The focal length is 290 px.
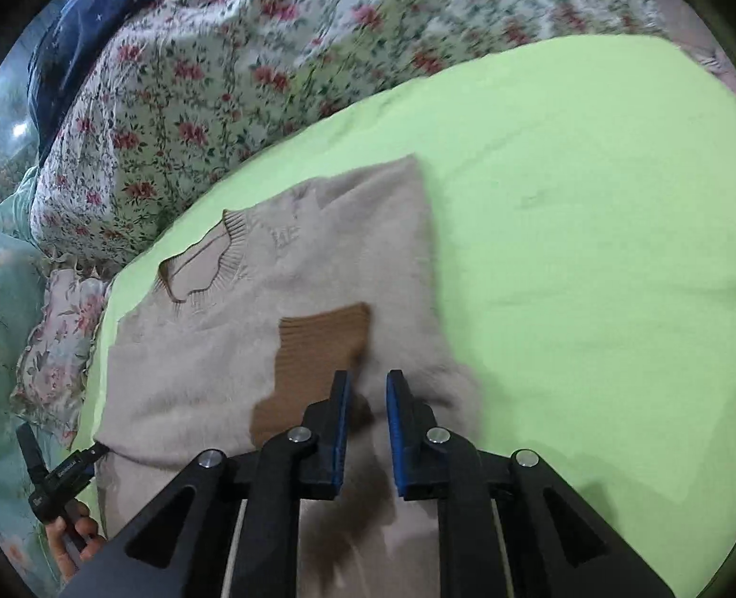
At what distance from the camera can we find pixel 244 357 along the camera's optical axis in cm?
18.9

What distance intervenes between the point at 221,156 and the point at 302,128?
130 millimetres

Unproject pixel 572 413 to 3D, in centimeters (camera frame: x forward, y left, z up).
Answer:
(9.1, -8.3, -4.6)

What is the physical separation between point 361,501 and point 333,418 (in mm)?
54

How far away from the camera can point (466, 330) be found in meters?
0.135

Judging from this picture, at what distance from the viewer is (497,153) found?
17.9 cm

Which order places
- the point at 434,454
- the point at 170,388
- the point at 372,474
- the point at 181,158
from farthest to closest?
the point at 181,158 > the point at 170,388 > the point at 372,474 > the point at 434,454

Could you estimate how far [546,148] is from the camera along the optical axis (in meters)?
0.159

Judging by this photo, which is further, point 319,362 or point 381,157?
point 381,157

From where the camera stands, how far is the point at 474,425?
3.97 inches

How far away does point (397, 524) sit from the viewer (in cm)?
9.5

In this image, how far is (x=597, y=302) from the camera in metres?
0.106

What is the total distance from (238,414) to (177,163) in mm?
395

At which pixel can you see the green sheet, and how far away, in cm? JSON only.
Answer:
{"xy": [583, 229], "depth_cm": 12.4}

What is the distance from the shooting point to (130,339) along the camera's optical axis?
28.8 cm

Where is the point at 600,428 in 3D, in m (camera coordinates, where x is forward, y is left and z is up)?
(0.081, -0.093, -0.051)

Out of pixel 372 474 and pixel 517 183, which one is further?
pixel 517 183

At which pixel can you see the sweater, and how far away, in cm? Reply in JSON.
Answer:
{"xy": [227, 362], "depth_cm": 19.5}
